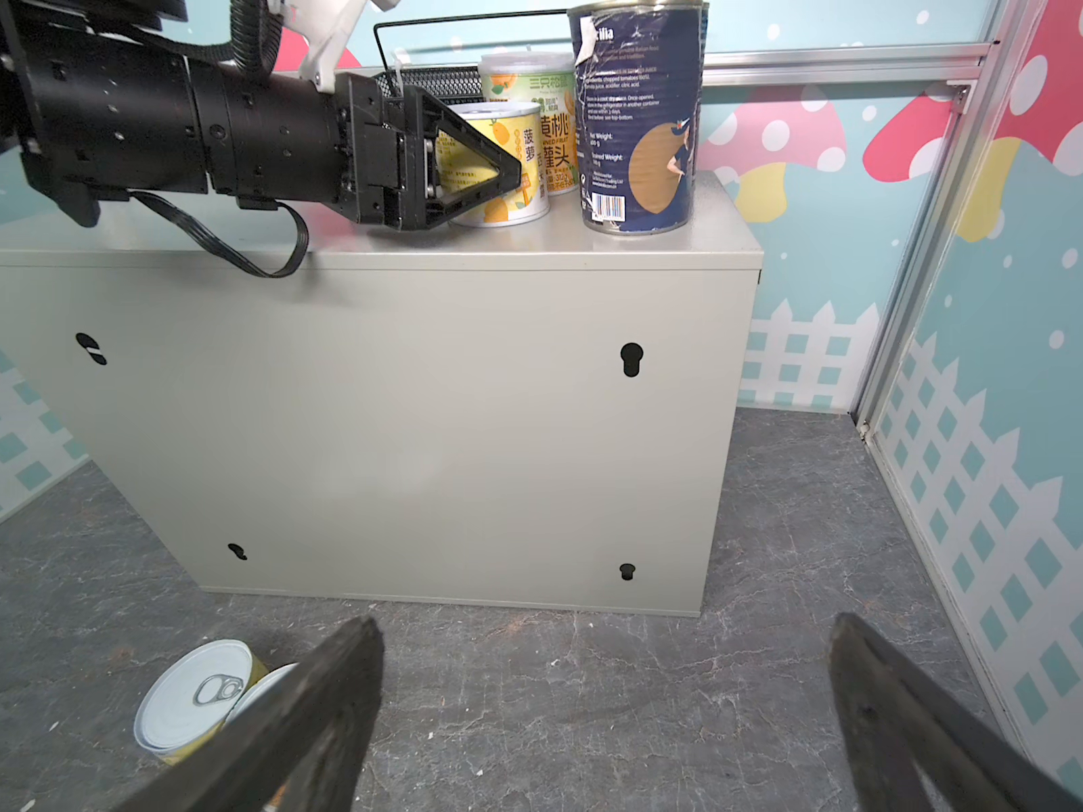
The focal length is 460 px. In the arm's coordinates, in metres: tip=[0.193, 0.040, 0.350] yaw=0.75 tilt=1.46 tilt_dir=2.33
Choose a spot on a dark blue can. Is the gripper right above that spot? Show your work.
Dark blue can: pixel (639, 43)
Where the gripper would land: below the picture
Gap right in the picture ≈ 0.022 m
Gap up in the picture ≈ 0.229 m
Picture right, in the arm's axes = (cos(yaw), sin(yaw)) = (cos(0.75), sin(0.75)) = (0.732, 0.682)
Picture up, in the arm's axes = (-sin(yaw), cos(yaw)) = (-0.682, 0.732)
Move = gap right × picture right + gap up × picture up = 0.022 × (0.732, 0.682) + 0.229 × (-0.682, 0.732) = (-0.140, 0.183) m
New position = tip + move = (0.193, 0.040) + (-0.140, 0.183) = (0.053, 0.223) m
Length of the move = √((-0.140)² + 0.183²) = 0.230 m
Lined up (within 0.02 m)? 0.230 ≥ 0.02, so no
